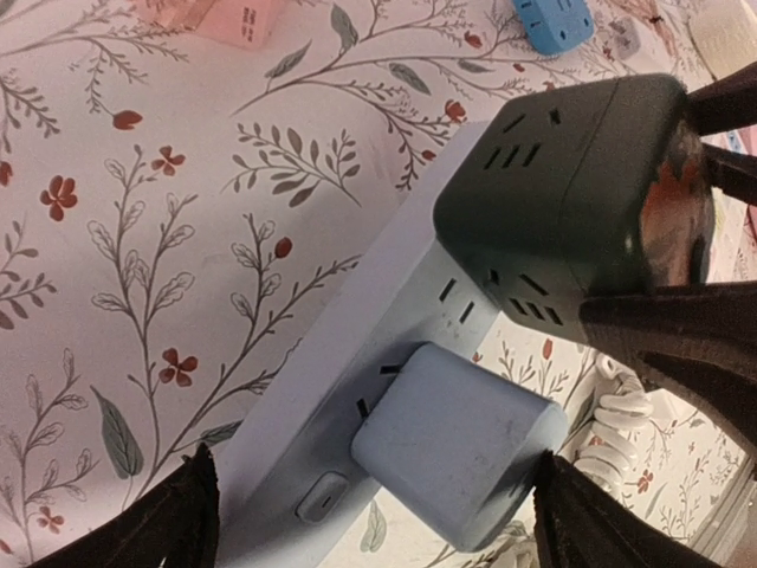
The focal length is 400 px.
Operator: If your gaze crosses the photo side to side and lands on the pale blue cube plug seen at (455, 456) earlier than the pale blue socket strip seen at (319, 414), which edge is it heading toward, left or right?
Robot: Left
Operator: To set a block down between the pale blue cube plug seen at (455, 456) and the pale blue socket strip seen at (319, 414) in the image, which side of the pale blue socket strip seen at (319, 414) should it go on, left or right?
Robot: Right
